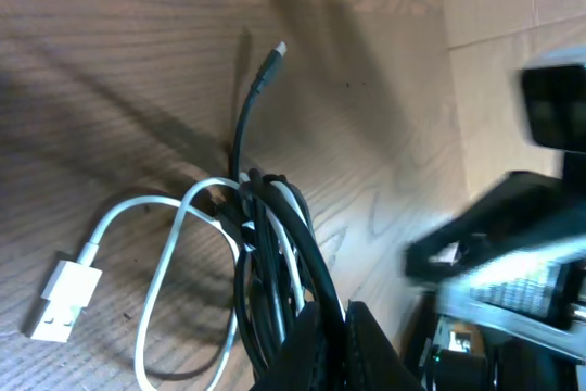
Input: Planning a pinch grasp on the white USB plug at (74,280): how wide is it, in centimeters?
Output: 1.4 cm
